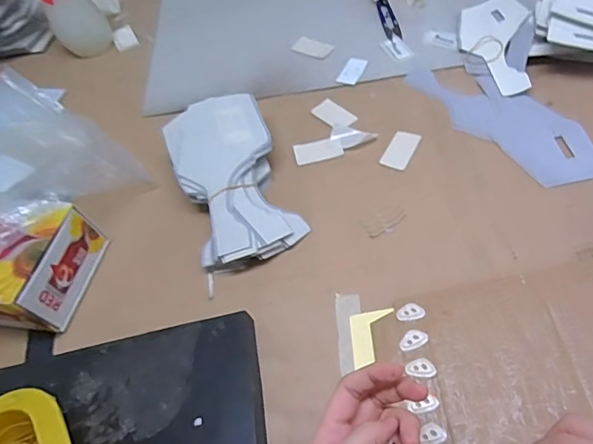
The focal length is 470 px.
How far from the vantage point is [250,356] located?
42.9cm

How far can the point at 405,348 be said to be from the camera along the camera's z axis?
403mm

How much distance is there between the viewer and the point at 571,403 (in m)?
0.342

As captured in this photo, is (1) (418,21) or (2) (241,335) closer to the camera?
(2) (241,335)

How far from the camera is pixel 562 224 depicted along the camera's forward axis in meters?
0.432

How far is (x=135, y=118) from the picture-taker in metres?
0.646

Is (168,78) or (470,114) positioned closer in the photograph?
(470,114)

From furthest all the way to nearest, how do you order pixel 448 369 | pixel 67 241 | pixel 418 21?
pixel 418 21 → pixel 67 241 → pixel 448 369

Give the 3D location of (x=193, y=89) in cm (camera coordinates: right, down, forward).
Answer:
(-12.9, -17.5, 66.9)

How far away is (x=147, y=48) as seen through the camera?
0.741m

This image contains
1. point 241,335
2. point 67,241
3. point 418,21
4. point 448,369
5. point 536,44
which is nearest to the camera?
point 448,369

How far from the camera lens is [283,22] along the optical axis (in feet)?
2.315

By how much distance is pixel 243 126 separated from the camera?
0.541 meters

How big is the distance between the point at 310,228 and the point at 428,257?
127mm

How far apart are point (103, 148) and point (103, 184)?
72mm

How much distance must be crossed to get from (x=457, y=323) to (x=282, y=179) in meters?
0.254

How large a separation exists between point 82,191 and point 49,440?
0.233 metres

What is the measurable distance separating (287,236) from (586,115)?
369mm

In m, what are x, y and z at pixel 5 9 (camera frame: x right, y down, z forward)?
(-0.383, -0.287, 0.737)

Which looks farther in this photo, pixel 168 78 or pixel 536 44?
pixel 168 78

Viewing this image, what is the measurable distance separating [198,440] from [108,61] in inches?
21.77

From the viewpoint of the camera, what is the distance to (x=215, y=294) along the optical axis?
19.13 inches

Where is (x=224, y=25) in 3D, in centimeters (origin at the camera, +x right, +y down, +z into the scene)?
(-9.6, -28.0, 71.5)
